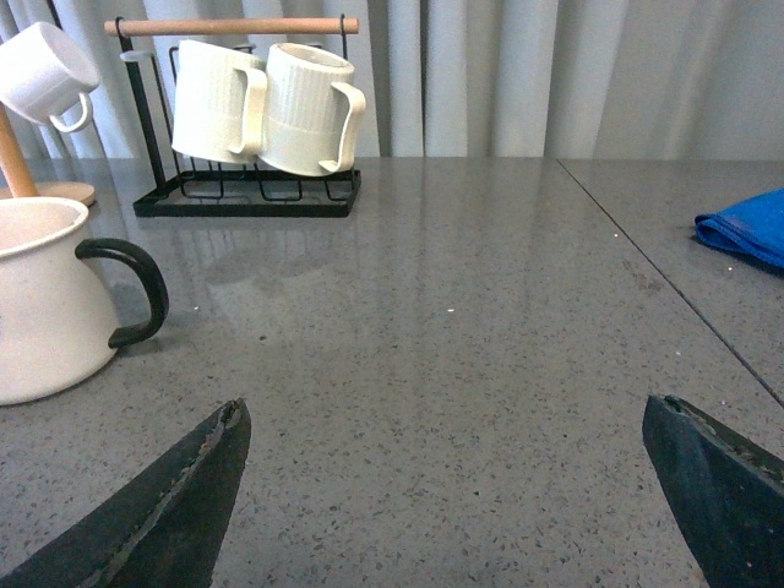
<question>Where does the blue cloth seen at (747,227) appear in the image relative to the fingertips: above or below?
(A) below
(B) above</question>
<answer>B</answer>
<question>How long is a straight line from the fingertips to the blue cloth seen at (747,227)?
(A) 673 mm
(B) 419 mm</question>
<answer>B</answer>
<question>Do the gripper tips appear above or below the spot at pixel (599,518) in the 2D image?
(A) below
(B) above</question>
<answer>B</answer>
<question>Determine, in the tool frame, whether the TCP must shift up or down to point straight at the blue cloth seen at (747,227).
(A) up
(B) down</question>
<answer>B</answer>
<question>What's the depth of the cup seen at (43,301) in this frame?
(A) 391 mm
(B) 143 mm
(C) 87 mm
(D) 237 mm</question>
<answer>D</answer>
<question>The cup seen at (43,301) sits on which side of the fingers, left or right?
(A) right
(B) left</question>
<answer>B</answer>
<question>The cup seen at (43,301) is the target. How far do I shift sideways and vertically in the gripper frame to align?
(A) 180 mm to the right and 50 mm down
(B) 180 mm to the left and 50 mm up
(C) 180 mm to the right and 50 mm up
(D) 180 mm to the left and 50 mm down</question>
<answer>D</answer>
